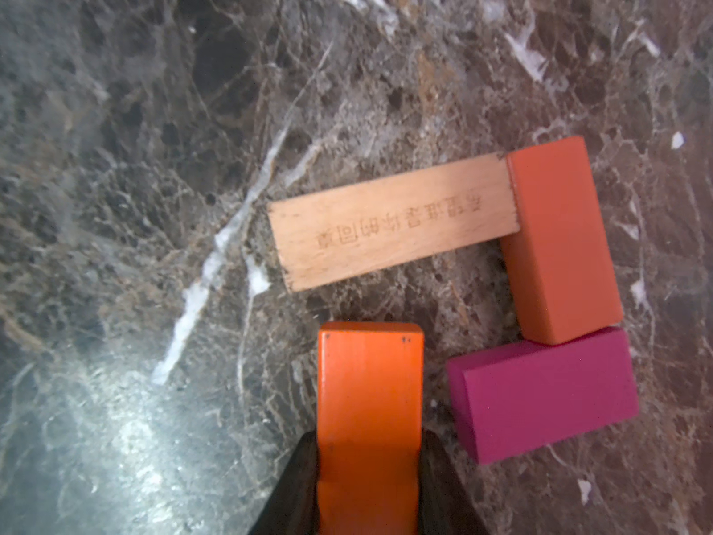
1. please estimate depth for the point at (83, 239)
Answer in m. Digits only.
0.091
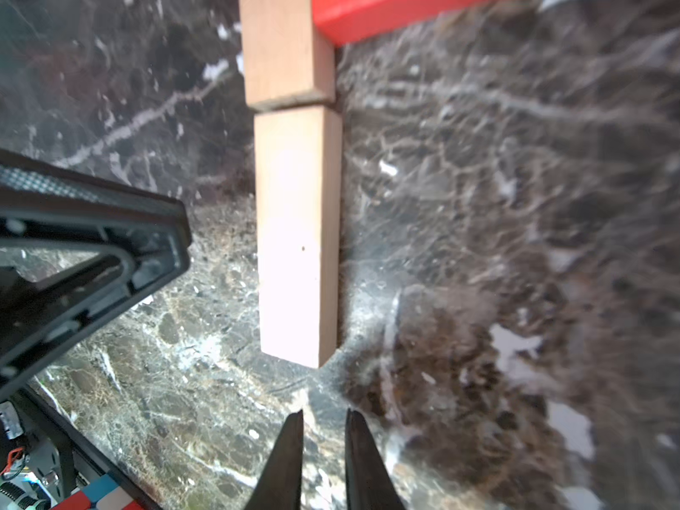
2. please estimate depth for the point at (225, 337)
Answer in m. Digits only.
0.130
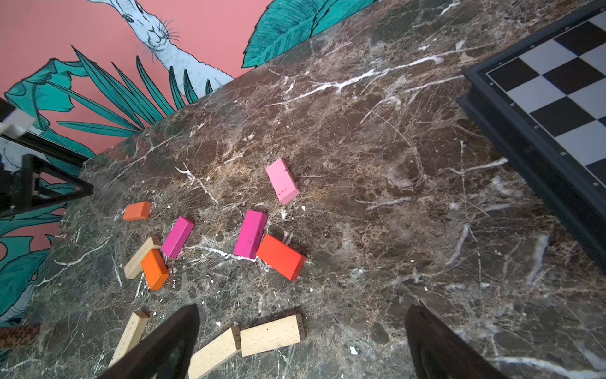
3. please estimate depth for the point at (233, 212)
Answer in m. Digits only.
0.341
